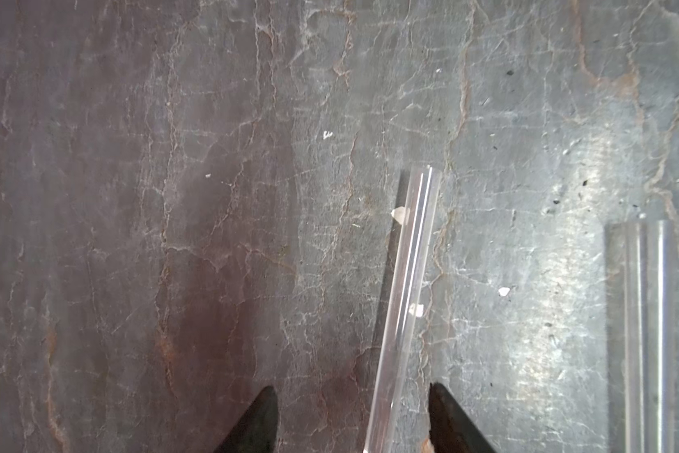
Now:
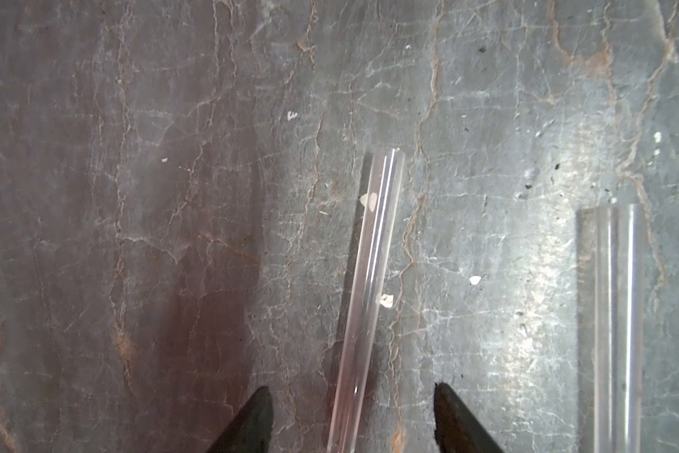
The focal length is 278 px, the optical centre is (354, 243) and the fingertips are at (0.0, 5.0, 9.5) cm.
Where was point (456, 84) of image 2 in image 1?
[485, 105]
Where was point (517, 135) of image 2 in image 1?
[545, 153]
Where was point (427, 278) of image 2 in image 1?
[457, 289]
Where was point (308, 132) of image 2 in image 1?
[342, 150]
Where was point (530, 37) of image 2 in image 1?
[557, 60]
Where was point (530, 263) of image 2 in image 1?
[558, 275]
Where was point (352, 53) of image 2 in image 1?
[385, 76]
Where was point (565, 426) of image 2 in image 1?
[595, 437]
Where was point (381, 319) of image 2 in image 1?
[410, 327]
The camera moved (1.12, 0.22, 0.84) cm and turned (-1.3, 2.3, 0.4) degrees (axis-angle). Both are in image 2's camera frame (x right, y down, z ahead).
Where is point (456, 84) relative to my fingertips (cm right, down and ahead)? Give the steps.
Same point in image 1: (485, 105)
Lens distortion: small
With the camera's turn undone = (485, 105) rotated by (1.3, -2.3, -0.4) degrees = (472, 99)
Parallax in x = 472 − 456 = 16 px
Pixels from centre = 472 − 354 = 118 px
Depth = (focal length × move right − pixels from centre × move ahead) ÷ parallax = (278 × 1.12 − 118 × 0.84) ÷ 16 = (311.36 − 99.12) ÷ 16 = 212.24 ÷ 16 = 13.3 cm
Right of the camera ≈ 4.9 cm
Down from the camera ≈ -7.2 cm
Offset = (right, down, depth) − fingertips = (4.9, -7.2, 13.3) − (0.0, 5.0, 9.5) = (4.9, -12.2, 3.8) cm
Would closing now pinch that exact spot? no
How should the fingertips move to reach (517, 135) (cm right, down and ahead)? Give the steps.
Same point in image 1: (545, 153)
Lens distortion: small
With the camera's turn undone = (545, 153) rotated by (1.3, -2.3, -0.4) degrees = (530, 147)
Parallax in x = 530 − 517 = 13 px
Pixels from centre = 530 − 354 = 176 px
Depth = (focal length × move right − pixels from centre × move ahead) ÷ parallax = (278 × 1.12 − 176 × 0.84) ÷ 13 = (311.36 − 147.84) ÷ 13 = 163.52 ÷ 13 = 12.6 cm
Right of the camera ≈ 7.4 cm
Down from the camera ≈ -4.5 cm
Offset = (right, down, depth) − fingertips = (7.4, -4.5, 12.6) − (0.0, 5.0, 9.5) = (7.4, -9.5, 3.1) cm
Would closing now pinch that exact spot? no
